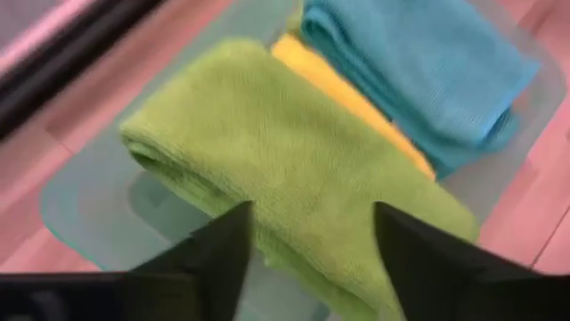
Input: Give the horizontal offset in the image from the fingertips to the green towel at (238, 134).
A) left by 3.5cm
B) right by 3.5cm
Output: A
Input: Are the gripper and the yellow towel at (289, 52) aligned to within 4cm?
A) Yes
B) No
Output: B
Input: to point at the blue towel at (424, 56) how must the gripper move in left right and up down
A) left by 7.7cm, then down by 5.7cm
B) left by 7.7cm, then up by 5.7cm
C) right by 7.7cm, then up by 5.7cm
D) right by 7.7cm, then down by 5.7cm
Output: C
Input: How far ahead of the fingertips is the blue towel at (424, 56), measured along the gripper's pointing direction?
A) 24.7cm
B) 10.0cm
C) 15.8cm
Output: B
Input: Is the yellow towel at (289, 52) beyond where the jaws end up after a 20cm advance along their pointing direction?
A) Yes
B) No
Output: B
Input: how far forward along the gripper's pointing direction is the green towel at (238, 134) relative to the finger tips
A) 4.7cm
B) 8.6cm
C) 15.8cm
Output: A
